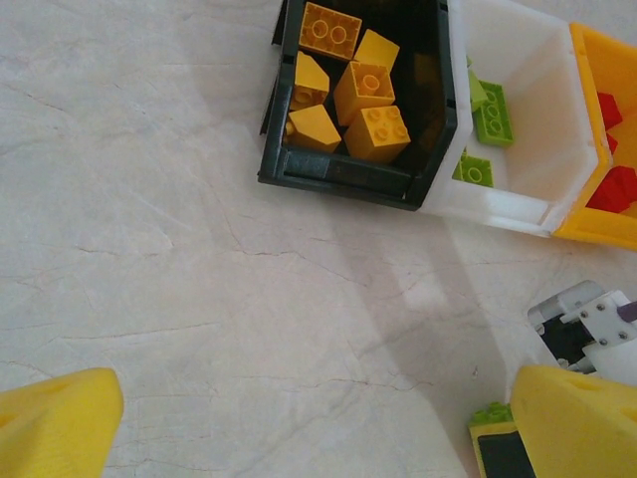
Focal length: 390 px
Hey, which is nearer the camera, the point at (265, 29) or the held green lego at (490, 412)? held green lego at (490, 412)
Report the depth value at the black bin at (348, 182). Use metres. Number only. 0.271
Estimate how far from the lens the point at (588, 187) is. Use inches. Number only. 11.5
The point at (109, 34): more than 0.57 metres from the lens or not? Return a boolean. False
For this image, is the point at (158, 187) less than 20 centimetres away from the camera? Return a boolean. False
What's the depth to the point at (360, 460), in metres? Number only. 0.249
